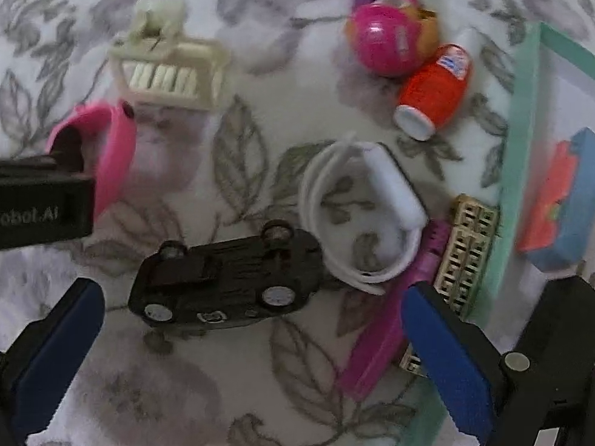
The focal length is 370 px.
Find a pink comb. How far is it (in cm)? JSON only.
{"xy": [389, 323], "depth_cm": 13.0}
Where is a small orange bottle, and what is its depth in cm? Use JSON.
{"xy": [434, 93], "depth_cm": 15.3}
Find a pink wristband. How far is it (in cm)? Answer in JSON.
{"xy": [110, 151], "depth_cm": 14.4}
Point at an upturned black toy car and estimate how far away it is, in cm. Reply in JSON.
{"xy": [228, 287], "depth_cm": 12.5}
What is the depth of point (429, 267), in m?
0.134
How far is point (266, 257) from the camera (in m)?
0.131
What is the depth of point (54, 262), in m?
0.160
